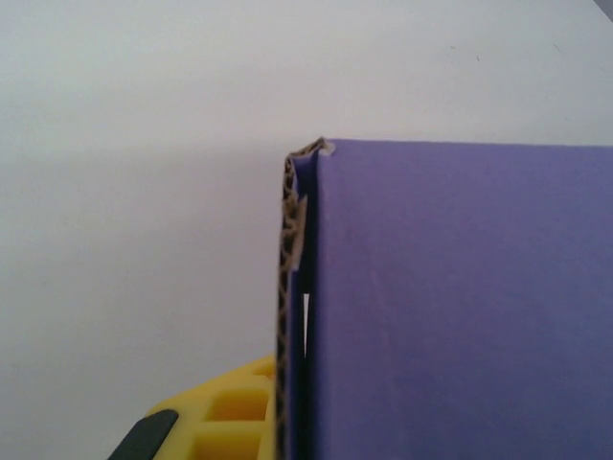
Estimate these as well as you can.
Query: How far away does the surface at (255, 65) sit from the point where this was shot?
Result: 27.1 centimetres
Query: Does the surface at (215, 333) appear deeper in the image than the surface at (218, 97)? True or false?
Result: False
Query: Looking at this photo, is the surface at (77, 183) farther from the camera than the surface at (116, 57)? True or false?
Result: False
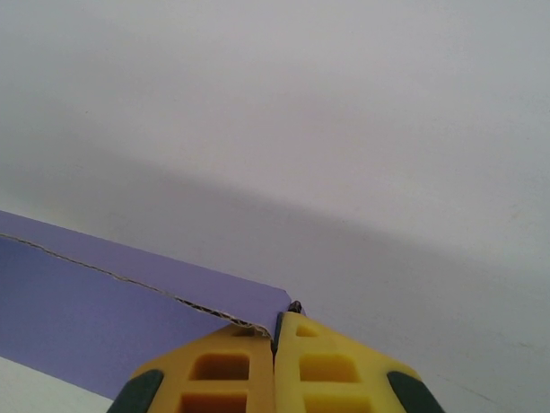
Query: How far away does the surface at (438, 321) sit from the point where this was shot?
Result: 19.7 centimetres
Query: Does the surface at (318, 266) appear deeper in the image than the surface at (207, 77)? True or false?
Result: False
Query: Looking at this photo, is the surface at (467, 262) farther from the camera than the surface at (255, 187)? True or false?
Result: False
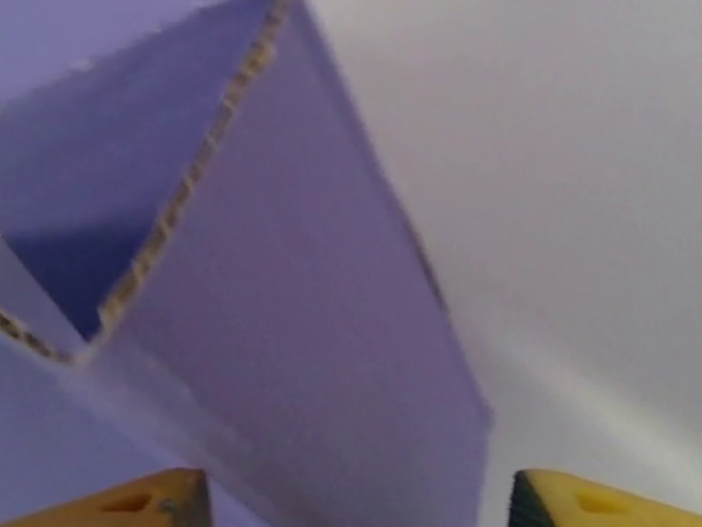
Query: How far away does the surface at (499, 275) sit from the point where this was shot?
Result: 24.8 centimetres
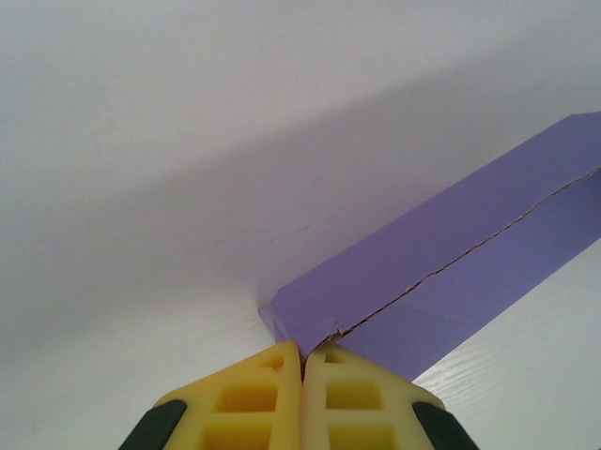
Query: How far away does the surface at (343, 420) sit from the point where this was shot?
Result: 6.0 centimetres
